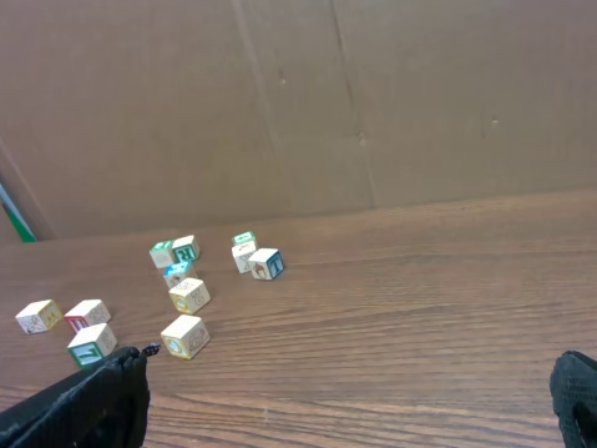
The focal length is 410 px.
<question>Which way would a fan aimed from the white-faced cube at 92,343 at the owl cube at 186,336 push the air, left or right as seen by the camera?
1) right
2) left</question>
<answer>1</answer>
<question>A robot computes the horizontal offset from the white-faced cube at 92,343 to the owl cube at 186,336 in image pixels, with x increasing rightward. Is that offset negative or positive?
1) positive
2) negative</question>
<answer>1</answer>
